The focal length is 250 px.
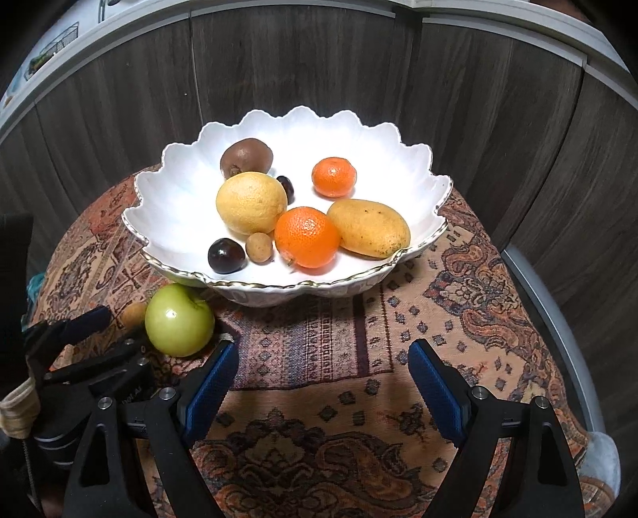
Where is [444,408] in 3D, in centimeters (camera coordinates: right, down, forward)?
(4.3, 4.7, 6.9)

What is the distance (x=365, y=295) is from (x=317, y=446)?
11.3 cm

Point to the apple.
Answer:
(180, 320)

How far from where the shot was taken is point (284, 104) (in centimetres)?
40.5

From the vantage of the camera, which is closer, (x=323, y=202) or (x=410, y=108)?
(x=323, y=202)

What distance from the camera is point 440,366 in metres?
0.09

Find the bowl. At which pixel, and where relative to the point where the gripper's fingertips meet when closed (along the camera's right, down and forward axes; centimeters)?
[423,159], offset (9.8, -14.9, 7.9)

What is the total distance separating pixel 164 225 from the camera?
0.18 m

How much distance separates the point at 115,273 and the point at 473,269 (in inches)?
13.84

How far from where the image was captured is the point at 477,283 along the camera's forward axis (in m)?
0.19

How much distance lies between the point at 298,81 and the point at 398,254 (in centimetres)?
44.4

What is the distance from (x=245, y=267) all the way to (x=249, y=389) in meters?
0.09

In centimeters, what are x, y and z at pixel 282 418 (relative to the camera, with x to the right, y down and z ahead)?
(-2.4, 8.7, 12.8)

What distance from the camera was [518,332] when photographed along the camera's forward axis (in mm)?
161

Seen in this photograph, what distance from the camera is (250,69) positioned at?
323 mm

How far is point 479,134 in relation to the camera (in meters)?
0.29

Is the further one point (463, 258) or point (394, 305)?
point (463, 258)

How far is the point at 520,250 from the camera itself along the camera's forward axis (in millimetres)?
295

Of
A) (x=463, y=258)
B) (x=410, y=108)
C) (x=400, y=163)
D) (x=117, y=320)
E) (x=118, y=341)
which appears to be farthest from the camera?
(x=410, y=108)
